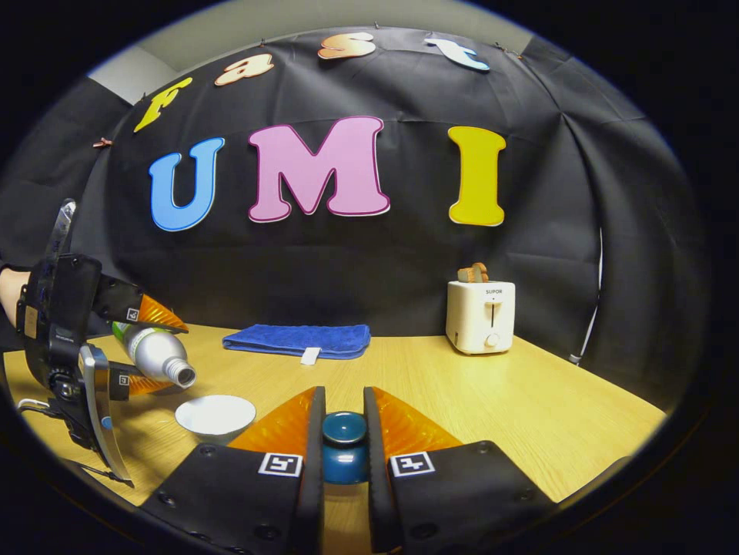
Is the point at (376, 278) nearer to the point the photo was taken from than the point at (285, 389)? no
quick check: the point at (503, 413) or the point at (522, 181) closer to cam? the point at (503, 413)
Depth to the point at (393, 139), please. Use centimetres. about 54.0 cm
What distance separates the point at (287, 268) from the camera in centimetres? about 63.5 cm
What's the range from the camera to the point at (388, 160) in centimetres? about 55.6 cm
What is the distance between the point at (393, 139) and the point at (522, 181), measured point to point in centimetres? about 36.7 cm
